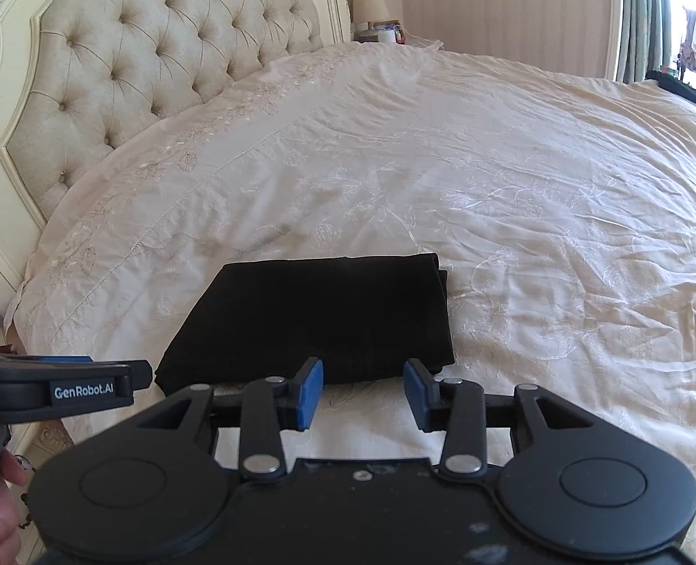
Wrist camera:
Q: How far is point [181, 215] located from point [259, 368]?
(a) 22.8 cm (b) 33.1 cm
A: (b) 33.1 cm
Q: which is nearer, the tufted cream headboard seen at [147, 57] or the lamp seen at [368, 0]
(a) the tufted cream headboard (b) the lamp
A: (a) the tufted cream headboard
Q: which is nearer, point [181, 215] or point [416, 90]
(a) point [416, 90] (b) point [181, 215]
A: (b) point [181, 215]
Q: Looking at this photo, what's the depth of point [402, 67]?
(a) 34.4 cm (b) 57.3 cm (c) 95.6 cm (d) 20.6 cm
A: (c) 95.6 cm
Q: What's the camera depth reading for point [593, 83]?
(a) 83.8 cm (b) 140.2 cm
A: (a) 83.8 cm
